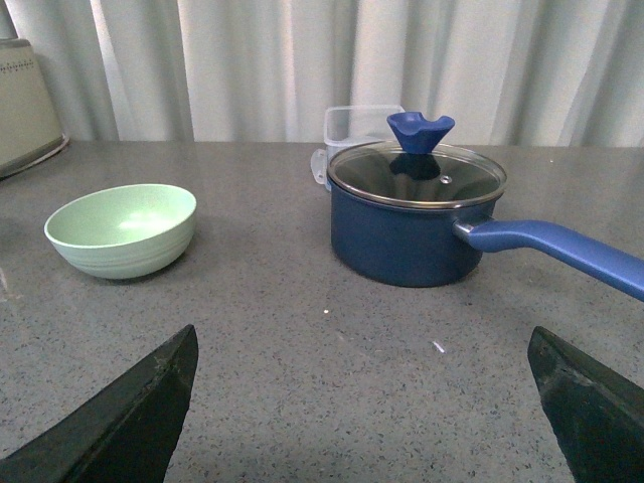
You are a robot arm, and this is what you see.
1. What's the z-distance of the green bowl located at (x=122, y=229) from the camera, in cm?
43.9
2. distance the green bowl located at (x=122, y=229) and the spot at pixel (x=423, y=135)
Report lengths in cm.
33.1
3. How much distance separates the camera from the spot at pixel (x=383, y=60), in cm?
68.8
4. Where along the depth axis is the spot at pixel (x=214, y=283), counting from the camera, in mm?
384
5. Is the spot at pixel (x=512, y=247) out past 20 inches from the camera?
no
